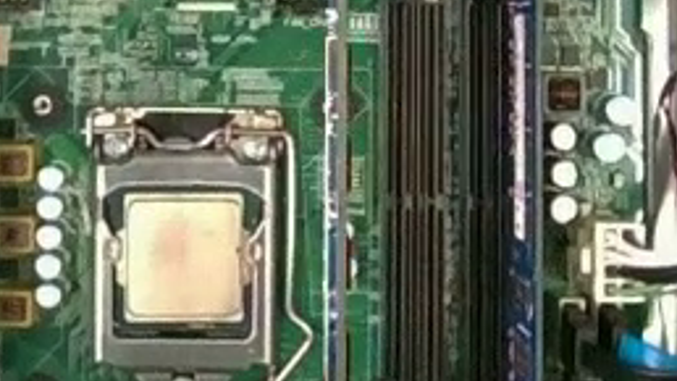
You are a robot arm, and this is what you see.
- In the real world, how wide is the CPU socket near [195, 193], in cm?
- 4.6 cm
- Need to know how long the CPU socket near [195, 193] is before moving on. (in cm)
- 6.7 cm
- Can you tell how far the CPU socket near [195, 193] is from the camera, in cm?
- 26.4 cm
